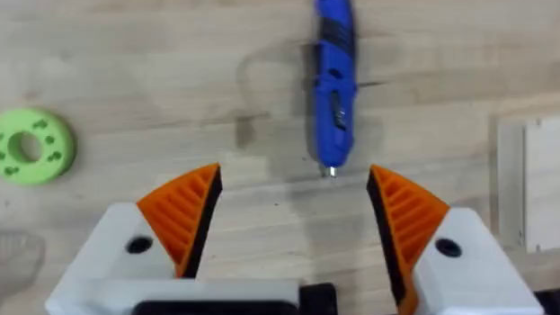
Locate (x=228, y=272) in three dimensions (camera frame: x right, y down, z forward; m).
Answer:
(-0.072, 0.162, 0.467)

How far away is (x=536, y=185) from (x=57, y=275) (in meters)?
0.648

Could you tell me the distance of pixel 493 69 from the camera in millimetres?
446

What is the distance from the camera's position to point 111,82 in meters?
0.398

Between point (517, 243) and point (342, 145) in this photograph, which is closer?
point (342, 145)

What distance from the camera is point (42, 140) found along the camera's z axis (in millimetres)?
385

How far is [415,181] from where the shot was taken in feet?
1.538

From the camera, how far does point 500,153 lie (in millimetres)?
469

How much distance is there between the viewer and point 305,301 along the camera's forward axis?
18.75 inches

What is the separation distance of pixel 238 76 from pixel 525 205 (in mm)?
421

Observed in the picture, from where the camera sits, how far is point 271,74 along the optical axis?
416 mm

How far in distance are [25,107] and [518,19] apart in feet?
2.090

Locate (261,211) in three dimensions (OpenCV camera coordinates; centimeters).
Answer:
(-2.6, 7.5, 45.4)

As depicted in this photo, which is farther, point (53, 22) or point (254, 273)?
point (254, 273)

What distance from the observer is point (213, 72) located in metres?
0.408

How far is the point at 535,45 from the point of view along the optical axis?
1.460 ft

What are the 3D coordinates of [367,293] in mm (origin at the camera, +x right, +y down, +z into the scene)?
(132, 206, 498)

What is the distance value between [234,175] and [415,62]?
284mm

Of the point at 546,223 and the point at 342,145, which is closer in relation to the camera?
the point at 342,145

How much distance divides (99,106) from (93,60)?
0.054 meters

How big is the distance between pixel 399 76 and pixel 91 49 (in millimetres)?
385
